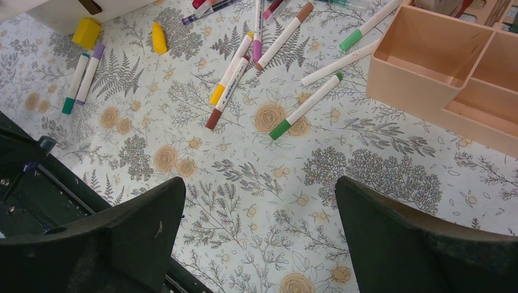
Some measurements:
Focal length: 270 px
How far to go forward till I'm level with the yellow bottle at (157, 33)?
A) 0.121 m
B) 0.207 m
C) 0.357 m
C) 0.357 m
How far left or right should I steer the arm to line up with the yellow bottle at (157, 33)?
A) 0.177 m to the left
B) 0.177 m to the right
A) 0.177 m to the left
